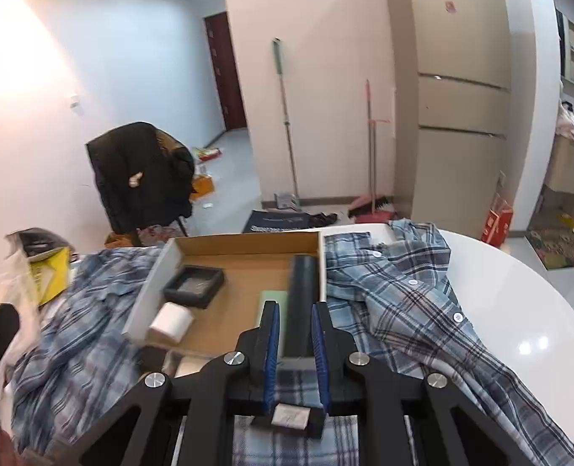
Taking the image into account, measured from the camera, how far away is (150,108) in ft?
7.374

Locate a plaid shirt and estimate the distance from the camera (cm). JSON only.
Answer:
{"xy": [411, 298], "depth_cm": 27.4}

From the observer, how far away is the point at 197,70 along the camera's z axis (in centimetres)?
311.1

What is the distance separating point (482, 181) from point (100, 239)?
2.593m

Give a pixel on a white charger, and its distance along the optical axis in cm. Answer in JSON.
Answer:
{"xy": [171, 321], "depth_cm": 28.3}

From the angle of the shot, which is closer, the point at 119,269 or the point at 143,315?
the point at 143,315

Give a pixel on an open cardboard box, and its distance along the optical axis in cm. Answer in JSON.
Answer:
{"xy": [247, 240], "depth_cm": 37.7}

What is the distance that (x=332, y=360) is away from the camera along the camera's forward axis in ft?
0.253

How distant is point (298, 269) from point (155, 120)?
2777mm

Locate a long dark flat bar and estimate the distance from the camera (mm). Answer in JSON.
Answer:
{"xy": [303, 294], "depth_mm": 299}

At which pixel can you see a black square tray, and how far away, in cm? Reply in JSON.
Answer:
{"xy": [194, 286], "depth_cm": 33.6}

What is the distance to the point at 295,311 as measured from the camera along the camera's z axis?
0.931 feet

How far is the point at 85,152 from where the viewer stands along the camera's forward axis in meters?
1.464

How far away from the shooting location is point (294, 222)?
5.611 feet

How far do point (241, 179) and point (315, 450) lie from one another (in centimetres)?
242.1

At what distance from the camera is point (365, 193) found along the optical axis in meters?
1.719

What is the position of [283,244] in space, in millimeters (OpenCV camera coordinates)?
(-5, 16, 372)

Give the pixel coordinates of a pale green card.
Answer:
(280,299)

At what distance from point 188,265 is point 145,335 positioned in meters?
0.124

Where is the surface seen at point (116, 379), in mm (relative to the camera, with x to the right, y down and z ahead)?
(-223, 186, 242)

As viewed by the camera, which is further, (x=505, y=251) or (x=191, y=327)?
(x=505, y=251)

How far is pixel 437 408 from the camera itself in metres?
0.049

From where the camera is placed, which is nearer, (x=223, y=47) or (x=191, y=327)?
(x=191, y=327)
